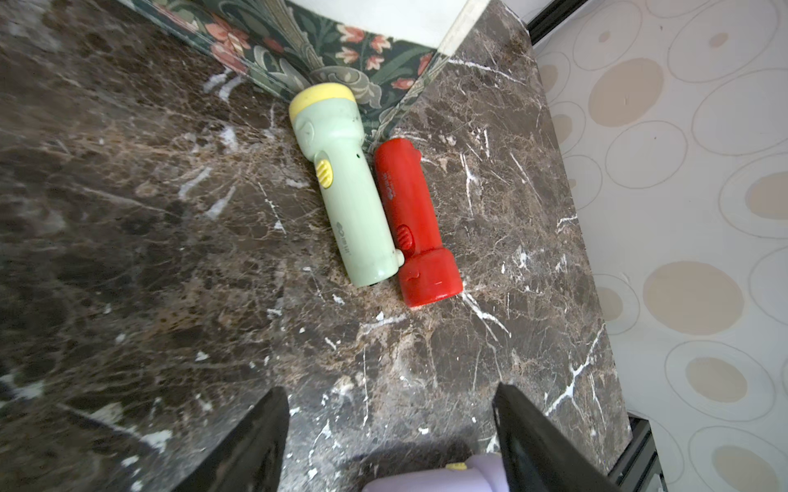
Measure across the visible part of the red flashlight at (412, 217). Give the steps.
True span ≈ 11.9 cm
Endpoints: (390, 140), (436, 301)
Span in the image = sqrt((436 - 390)^2 + (301 - 140)^2) = 167 px
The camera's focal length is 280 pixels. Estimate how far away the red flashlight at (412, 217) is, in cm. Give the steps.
Depth = focal length * true span / span in the image = 280 * 11.9 / 167 = 20.0 cm
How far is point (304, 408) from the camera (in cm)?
16.3
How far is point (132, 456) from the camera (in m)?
0.119
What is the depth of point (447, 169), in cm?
29.4
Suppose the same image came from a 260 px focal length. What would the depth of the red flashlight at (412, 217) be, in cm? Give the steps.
Depth = focal length * true span / span in the image = 260 * 11.9 / 167 = 18.5 cm
